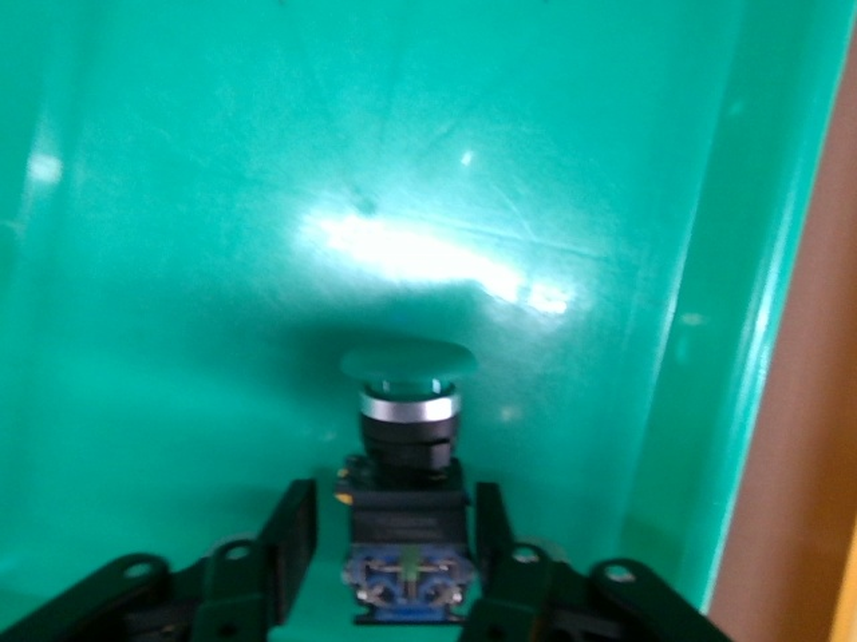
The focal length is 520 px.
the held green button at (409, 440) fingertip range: 0.032m.
